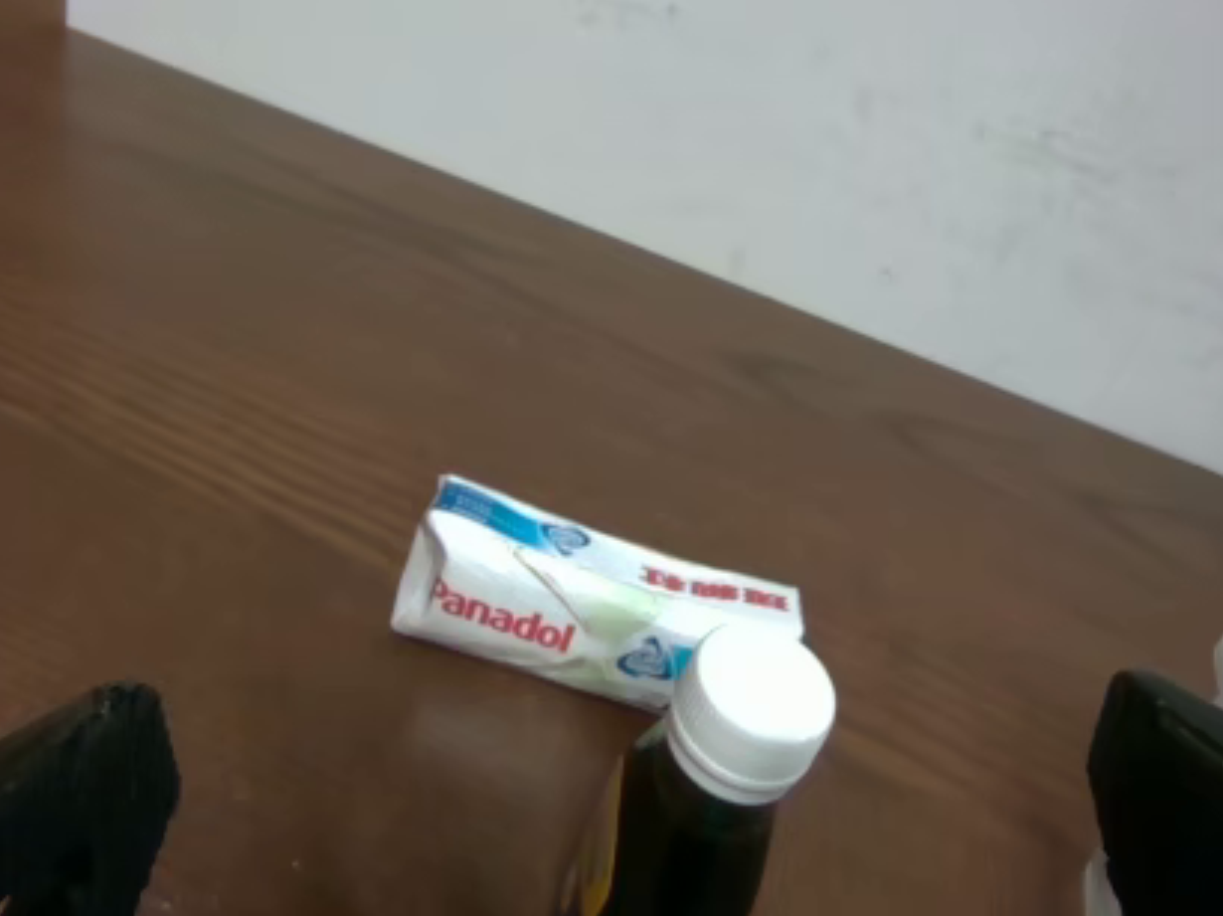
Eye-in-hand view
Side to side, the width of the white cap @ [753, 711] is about 1.1 inches.
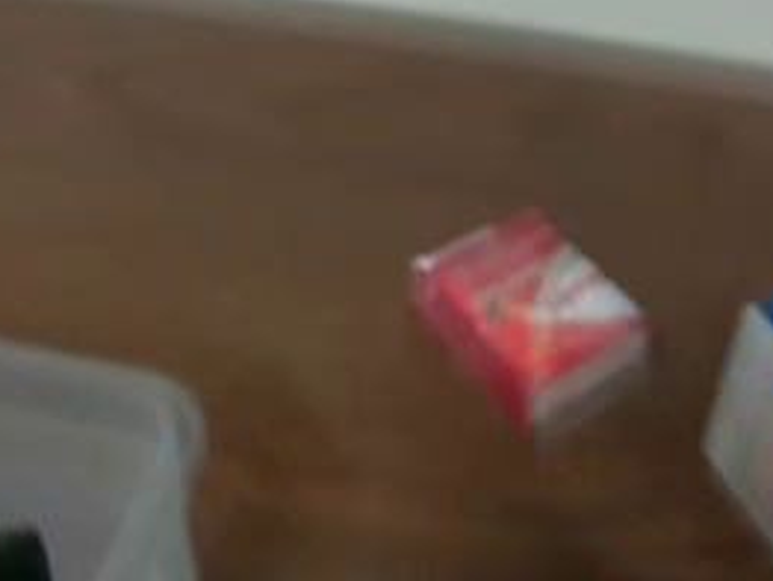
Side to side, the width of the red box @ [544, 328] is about 3.6 inches.
